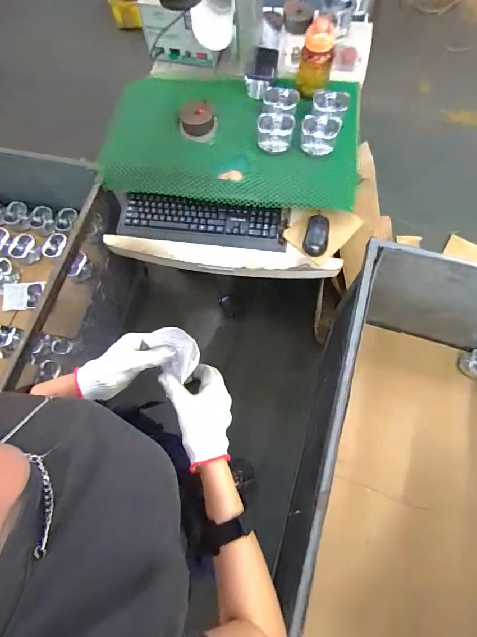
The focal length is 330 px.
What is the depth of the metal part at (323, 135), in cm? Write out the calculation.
Endpoints: (321, 115), (321, 156)
Real size ≈ 10.8 cm
Size in the image = 156 - 115 = 41 px
Distance = focal length * real size / size in the image = 330 * 10.8 / 41 = 86.9 cm
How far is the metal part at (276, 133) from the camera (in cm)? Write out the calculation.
Endpoints: (276, 113), (276, 154)
Real size ≈ 10.9 cm
Size in the image = 154 - 113 = 41 px
Distance = focal length * real size / size in the image = 330 * 10.9 / 41 = 87.7 cm
